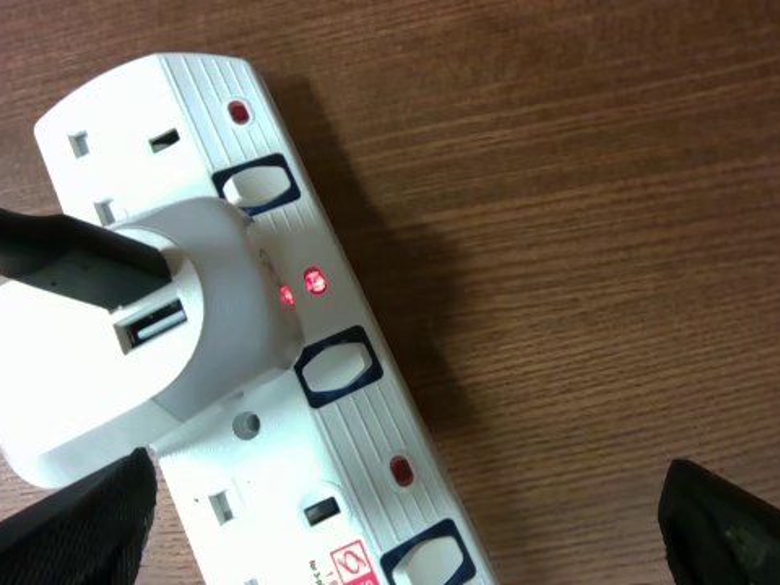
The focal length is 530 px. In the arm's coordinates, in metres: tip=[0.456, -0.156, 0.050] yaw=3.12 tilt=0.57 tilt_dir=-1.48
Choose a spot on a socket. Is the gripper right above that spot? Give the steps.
Socket: pixel (348, 407)
Where the gripper would land: (418, 449)
Offset right in the image ≈ -0.017 m
Offset up in the image ≈ 0.011 m
Image right, in the arm's axes = (cos(yaw), sin(yaw)) = (cos(3.12), sin(3.12)) = (-1.000, 0.022)
Image up, in the arm's axes = (-sin(yaw), cos(yaw)) = (-0.022, -1.000)
Move = offset right * image right + offset up * image up = -0.017 * (-1.000, 0.022) + 0.011 * (-0.022, -1.000) = (0.017, -0.011) m
Goal = tip + move = (0.456, -0.156) + (0.017, -0.011) = (0.473, -0.167) m
Distance to move = sqrt(0.017^2 + (-0.011)^2) = 0.02025 m
Lined up (within 0.02 m)? 0.02025 >= 0.02, so no
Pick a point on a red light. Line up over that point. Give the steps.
Red light: pixel (316, 280)
Where the gripper would land: (418, 449)
Offset right in the image ≈ -0.028 m
Offset up in the image ≈ 0.043 m
Image right, in the arm's axes = (cos(yaw), sin(yaw)) = (cos(3.12), sin(3.12)) = (-1.000, 0.022)
Image up, in the arm's axes = (-sin(yaw), cos(yaw)) = (-0.022, -1.000)
Move = offset right * image right + offset up * image up = -0.028 * (-1.000, 0.022) + 0.043 * (-0.022, -1.000) = (0.027, -0.044) m
Goal = tip + move = (0.456, -0.156) + (0.027, -0.044) = (0.483, -0.200) m
Distance to move = sqrt(0.027^2 + (-0.044)^2) = 0.052 m
Lined up before moving (within 0.02 m)? 0.052 >= 0.02, so no
